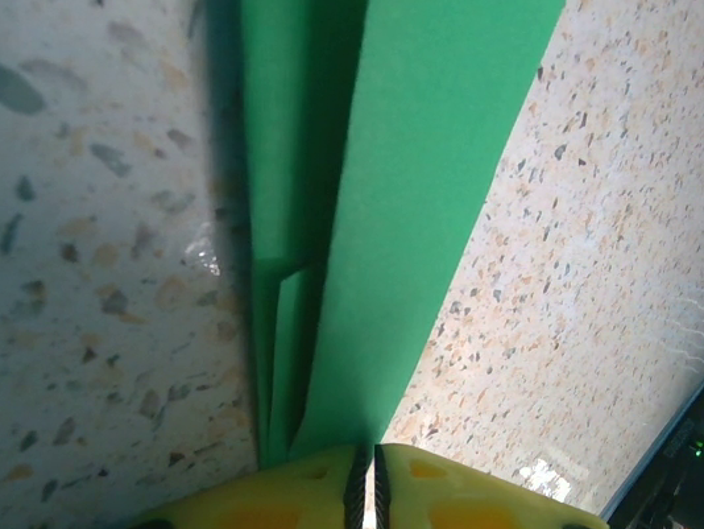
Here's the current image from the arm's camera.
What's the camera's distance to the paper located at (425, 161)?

2.6 inches

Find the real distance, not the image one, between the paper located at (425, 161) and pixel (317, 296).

0.9 inches

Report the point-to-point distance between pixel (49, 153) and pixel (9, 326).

0.6 inches

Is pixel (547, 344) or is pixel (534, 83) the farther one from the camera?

pixel (547, 344)

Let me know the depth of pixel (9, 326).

1.9 inches

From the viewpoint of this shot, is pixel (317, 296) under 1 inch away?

no

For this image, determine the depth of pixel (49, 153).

1.8 inches

